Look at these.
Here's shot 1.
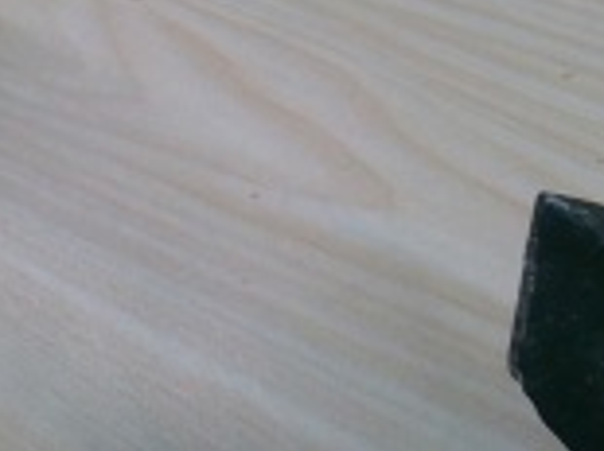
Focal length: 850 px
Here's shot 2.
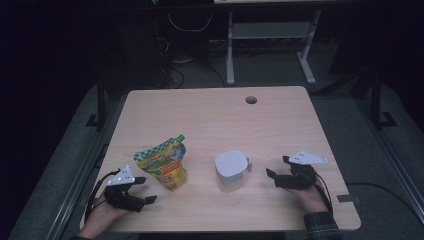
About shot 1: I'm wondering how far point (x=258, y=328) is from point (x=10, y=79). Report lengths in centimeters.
7.9 cm

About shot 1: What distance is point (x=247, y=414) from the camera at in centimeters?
13.7 cm

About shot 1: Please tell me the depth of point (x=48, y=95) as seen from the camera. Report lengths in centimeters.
17.3 cm

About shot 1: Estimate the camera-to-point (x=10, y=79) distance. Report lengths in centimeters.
17.5 cm

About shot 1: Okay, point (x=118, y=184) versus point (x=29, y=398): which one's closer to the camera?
Point (x=29, y=398)

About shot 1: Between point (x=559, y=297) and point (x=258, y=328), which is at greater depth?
Point (x=258, y=328)

